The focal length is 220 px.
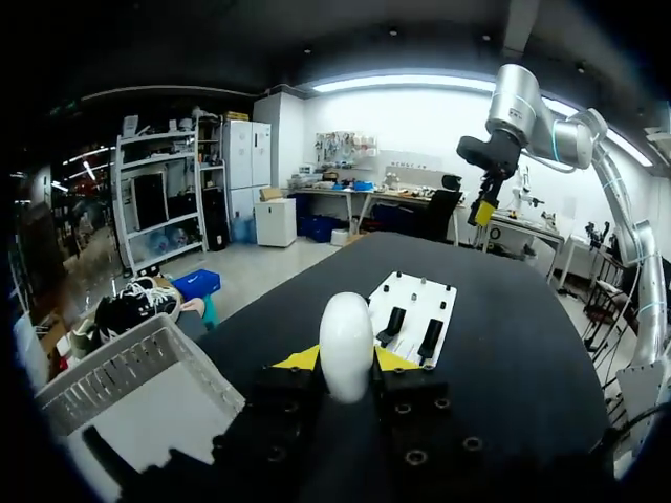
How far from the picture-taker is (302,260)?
2.504m

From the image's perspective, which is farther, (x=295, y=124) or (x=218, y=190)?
(x=295, y=124)

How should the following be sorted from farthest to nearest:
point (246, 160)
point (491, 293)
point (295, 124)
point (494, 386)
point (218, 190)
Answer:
point (295, 124), point (246, 160), point (218, 190), point (491, 293), point (494, 386)

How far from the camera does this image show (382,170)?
313.9 cm

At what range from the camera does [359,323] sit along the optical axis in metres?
0.104

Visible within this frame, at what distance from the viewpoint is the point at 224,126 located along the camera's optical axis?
94.22 inches

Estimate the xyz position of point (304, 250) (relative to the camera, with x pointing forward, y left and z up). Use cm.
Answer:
(277.2, 59.0, 16.5)

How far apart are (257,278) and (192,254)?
1.430m

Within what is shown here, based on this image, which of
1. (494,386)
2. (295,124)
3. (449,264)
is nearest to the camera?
(494,386)

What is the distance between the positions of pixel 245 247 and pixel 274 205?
29.08 inches

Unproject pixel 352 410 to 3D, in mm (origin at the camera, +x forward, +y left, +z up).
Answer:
(210, -2, -165)

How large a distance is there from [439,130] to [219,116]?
3.214 meters

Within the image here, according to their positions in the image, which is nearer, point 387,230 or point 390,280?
point 390,280

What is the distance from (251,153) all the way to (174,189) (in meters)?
1.299

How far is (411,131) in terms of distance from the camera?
273.6cm

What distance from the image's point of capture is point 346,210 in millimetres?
3449

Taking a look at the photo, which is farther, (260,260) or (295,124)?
(295,124)

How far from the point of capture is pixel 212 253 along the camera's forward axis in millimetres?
2622

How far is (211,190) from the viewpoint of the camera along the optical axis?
254.0 cm

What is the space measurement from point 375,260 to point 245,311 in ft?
1.221

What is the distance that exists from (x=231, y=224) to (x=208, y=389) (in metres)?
3.249

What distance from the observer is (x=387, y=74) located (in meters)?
2.131

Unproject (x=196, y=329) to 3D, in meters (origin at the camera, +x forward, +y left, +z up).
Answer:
(0.465, 0.410, -0.174)
